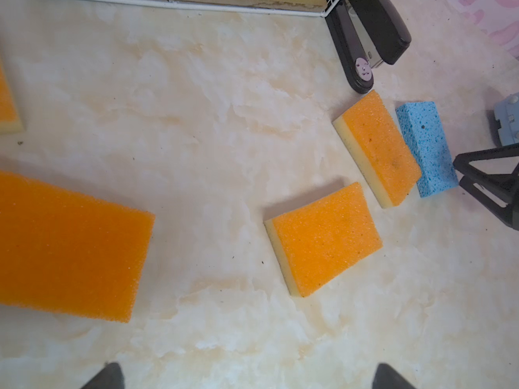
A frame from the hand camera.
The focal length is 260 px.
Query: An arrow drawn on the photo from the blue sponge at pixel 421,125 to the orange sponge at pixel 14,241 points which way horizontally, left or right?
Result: Left.
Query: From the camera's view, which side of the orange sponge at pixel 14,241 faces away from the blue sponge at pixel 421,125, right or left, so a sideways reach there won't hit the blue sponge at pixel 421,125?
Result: Left.
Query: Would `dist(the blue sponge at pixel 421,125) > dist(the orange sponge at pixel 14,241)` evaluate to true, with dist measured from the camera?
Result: Yes.
